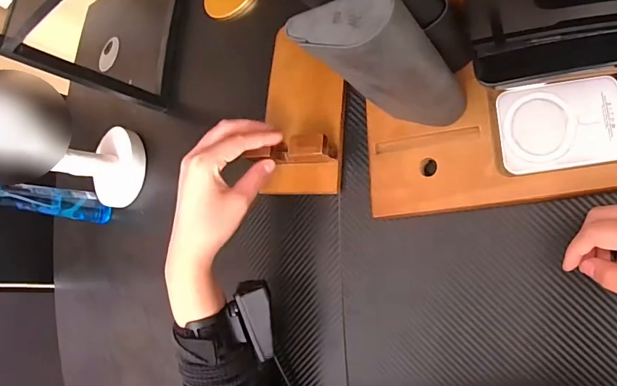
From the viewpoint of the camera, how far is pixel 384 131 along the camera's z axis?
14.21 inches

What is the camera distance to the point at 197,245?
1.153 feet

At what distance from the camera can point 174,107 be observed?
56.0cm

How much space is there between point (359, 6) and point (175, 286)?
26.6 cm

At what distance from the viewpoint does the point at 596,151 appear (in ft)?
0.850

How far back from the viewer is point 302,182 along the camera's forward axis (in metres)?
0.413

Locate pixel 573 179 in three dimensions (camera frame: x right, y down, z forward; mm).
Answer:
(187, -9, 275)

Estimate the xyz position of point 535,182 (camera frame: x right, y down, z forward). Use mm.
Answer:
(163, -7, 290)

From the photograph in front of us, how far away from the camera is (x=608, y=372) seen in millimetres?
310

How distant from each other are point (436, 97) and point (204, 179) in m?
0.189

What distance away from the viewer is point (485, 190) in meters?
0.310

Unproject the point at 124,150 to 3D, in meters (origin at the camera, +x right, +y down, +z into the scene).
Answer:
(-0.248, -0.053, 0.553)

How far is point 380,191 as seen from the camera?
1.176 ft

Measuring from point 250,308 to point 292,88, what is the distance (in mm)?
209

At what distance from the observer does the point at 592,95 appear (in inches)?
10.34
